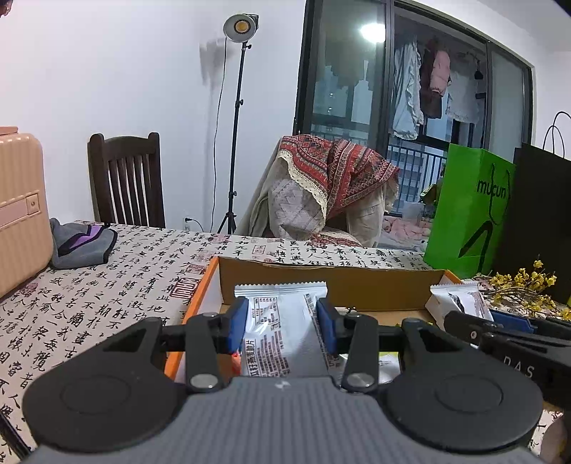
### Need the camera-distance difference: point (174, 116) minus point (275, 294).
0.995 m.

### Looking from the camera, how much further away is point (306, 218) than point (160, 273)?
0.605 m.

### camera to point (125, 296) longer than camera to point (368, 127)? Write 1 for yes and 0 for no.
0

### Looking at this photo, what's the depth of point (333, 146)?
1.081 m.

